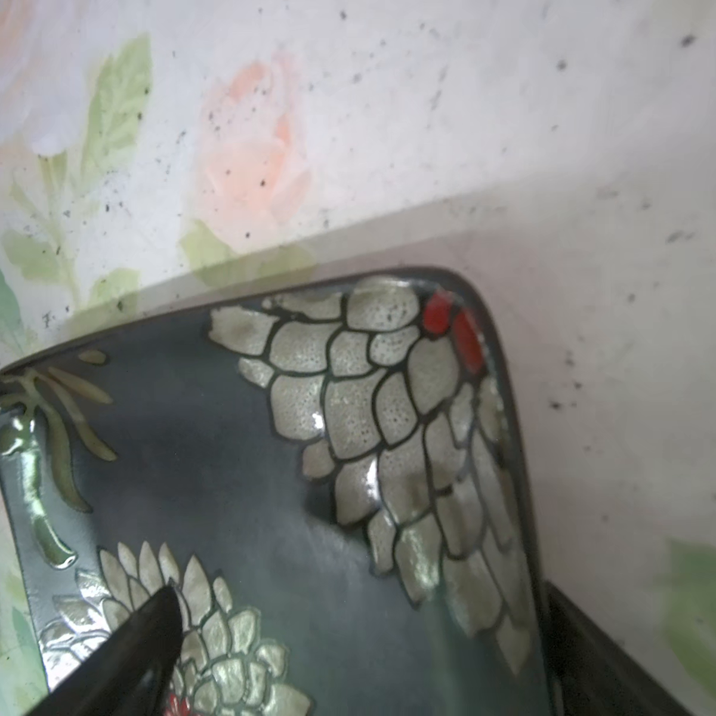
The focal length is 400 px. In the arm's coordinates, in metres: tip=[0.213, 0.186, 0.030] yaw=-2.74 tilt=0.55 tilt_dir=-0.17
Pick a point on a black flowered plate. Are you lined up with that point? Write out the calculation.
Black flowered plate: at (268, 451)
Spot straight below the gripper: (373, 581)
Error right in the image ≈ -0.032 m
Error up in the image ≈ 0.027 m
Image right, in the arm's axes = (cos(yaw), sin(yaw)) = (cos(-2.74), sin(-2.74)) = (-0.920, -0.391)
Image up, in the arm's axes = (-sin(yaw), cos(yaw)) = (0.391, -0.920)
Move = error right · image right + error up · image up = -0.032 · (-0.920, -0.391) + 0.027 · (0.391, -0.920) = (0.040, -0.012) m
Target = tip + move = (0.213, 0.186) + (0.040, -0.012) = (0.253, 0.174) m
Distance to move = √(0.040² + (-0.012)²) = 0.042 m
Lined up (within 0.02 m)? 0.042 ≥ 0.02, so no
